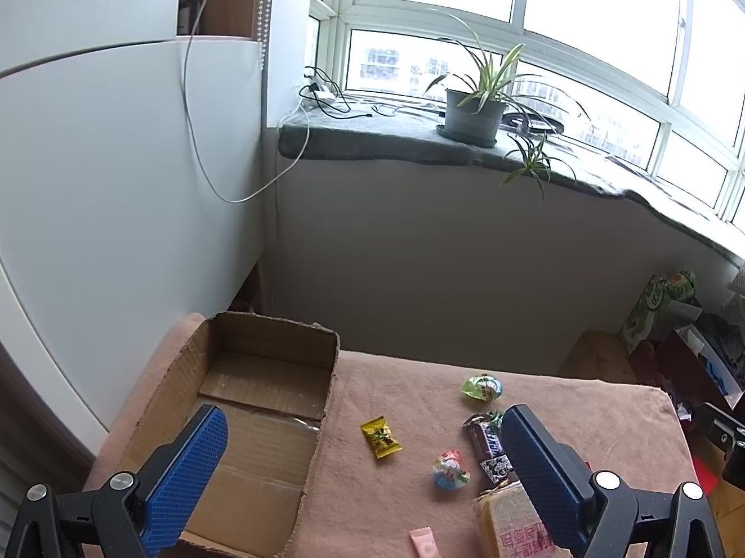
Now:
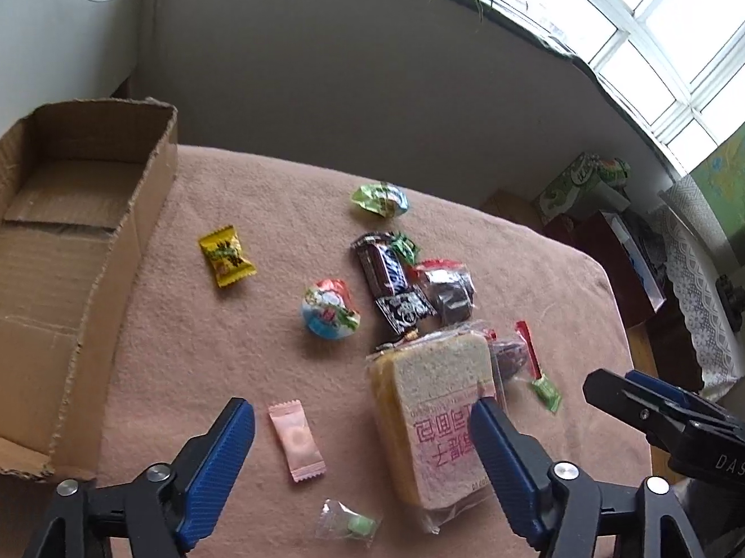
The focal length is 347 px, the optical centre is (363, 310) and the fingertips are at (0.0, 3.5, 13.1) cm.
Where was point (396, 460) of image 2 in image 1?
out of view
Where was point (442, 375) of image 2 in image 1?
[520, 507]
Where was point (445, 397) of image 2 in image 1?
[521, 520]
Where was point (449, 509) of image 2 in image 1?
out of view
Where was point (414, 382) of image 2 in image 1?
[502, 512]
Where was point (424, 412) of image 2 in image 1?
[507, 529]
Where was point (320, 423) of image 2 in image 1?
[442, 540]
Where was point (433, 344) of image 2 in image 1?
[515, 488]
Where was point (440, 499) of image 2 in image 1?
out of view
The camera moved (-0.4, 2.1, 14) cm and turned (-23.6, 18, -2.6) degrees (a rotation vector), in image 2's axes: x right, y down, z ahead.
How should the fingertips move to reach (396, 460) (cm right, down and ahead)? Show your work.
Match in image 1: out of view, so can't triangulate
Estimated depth ≈ 18.8 cm
Right of the camera ≈ 1.9 cm
Down from the camera ≈ 8.7 cm
From the fingertips = (right, down, depth) − fingertips = (1.9, 8.7, 18.8) − (0.0, 3.5, 13.1) = (1.9, 5.2, 5.7) cm
Between the fingers? no
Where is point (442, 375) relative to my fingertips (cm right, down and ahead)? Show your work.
Match in image 1: (520, 507)
Lens distortion: too large to triangulate
Estimated depth ≈ 20.3 cm
Right of the camera ≈ 4.8 cm
Down from the camera ≈ 3.9 cm
From the fingertips = (right, down, depth) − fingertips = (4.8, 3.9, 20.3) − (0.0, 3.5, 13.1) = (4.8, 0.4, 7.2) cm
Between the fingers? no
